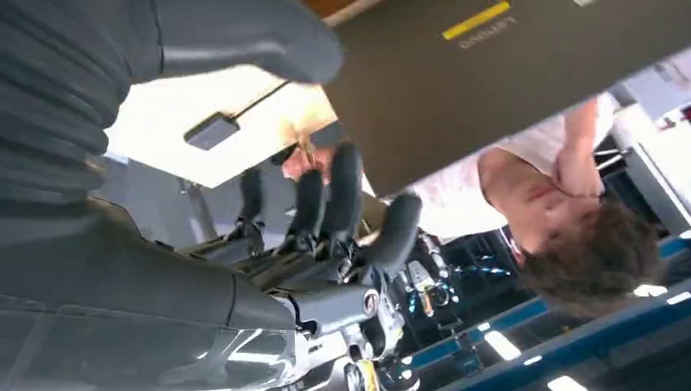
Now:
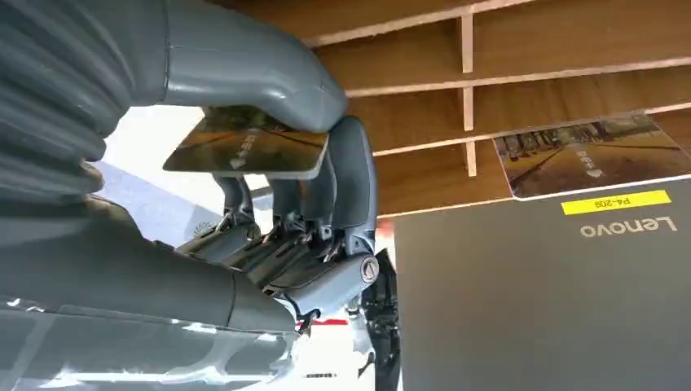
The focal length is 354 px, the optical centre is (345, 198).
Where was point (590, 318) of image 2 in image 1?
[481, 94]
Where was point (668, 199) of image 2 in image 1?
[509, 6]
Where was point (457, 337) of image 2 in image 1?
[399, 143]
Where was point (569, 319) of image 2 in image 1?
[469, 101]
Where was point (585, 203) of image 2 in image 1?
[458, 27]
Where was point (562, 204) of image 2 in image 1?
[443, 34]
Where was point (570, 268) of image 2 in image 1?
[460, 71]
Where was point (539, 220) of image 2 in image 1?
[430, 50]
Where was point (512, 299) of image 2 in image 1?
[429, 105]
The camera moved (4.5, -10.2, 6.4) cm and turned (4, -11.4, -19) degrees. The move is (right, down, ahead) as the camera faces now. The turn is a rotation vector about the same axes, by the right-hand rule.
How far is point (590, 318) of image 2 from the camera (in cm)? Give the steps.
Match in image 1: (481, 94)
Lens distortion: small
Without the rotation = (481, 94) rotated by (-4, 11.4, 19) degrees = (592, 177)
Disparity in y = 177 - 318 = -141 px
Pixels from centre = 177 - 198 = -21 px
Depth = (focal length * move down - pixels from centre * move ahead) / disparity = (354 * (-10.2) - (-21) * 6.4) / (-141) = (-3610.8 - (-134.4)) / (-141) = -3476.4 / (-141) = 24.7 cm
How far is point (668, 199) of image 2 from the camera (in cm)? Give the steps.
Match in image 1: (509, 6)
Lens distortion: small
Without the rotation = (509, 6) rotated by (-4, 11.4, 19) degrees = (655, 94)
Disparity in y = 94 - 199 = -105 px
Pixels from centre = 94 - 198 = -104 px
Depth = (focal length * move down - pixels from centre * move ahead) / disparity = (354 * (-10.2) - (-104) * 6.4) / (-105) = (-3610.8 - (-665.6)) / (-105) = -2945.2 / (-105) = 28.0 cm
